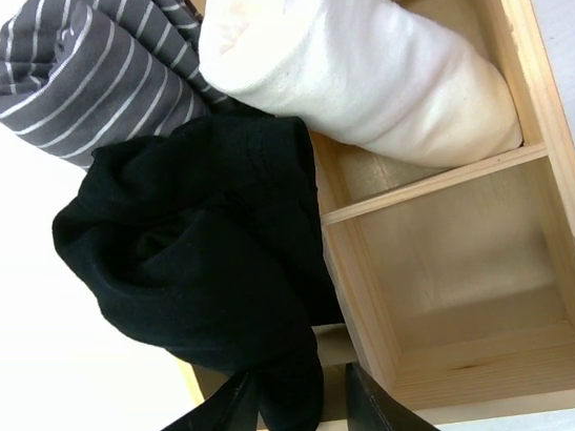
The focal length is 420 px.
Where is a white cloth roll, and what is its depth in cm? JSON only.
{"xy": [324, 52], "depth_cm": 10.2}
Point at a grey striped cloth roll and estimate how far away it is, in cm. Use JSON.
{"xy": [96, 62], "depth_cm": 10.1}
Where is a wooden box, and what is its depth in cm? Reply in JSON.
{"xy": [471, 272], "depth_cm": 16.4}
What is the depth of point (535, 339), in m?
0.152
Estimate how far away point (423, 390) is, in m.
0.144
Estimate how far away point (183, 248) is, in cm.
9.4
